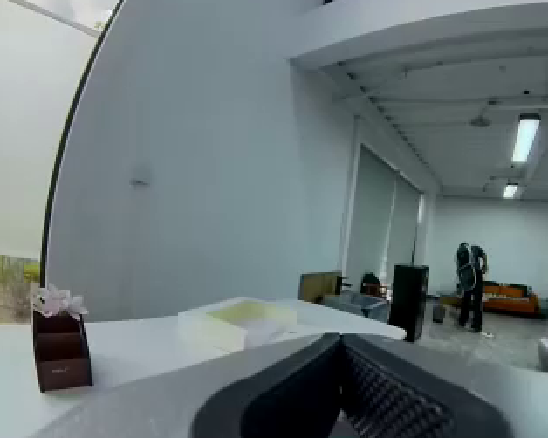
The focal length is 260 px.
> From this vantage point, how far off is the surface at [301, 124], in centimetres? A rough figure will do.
The depth is 206 centimetres.
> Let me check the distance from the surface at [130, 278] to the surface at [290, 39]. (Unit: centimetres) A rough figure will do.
I'd say 199 centimetres.
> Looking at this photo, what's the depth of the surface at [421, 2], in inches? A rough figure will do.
That's 44 inches.
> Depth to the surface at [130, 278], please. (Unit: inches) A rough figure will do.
Its depth is about 50 inches.
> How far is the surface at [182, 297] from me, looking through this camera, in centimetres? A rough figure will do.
The depth is 148 centimetres.
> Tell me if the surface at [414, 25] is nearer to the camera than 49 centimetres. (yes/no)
No.
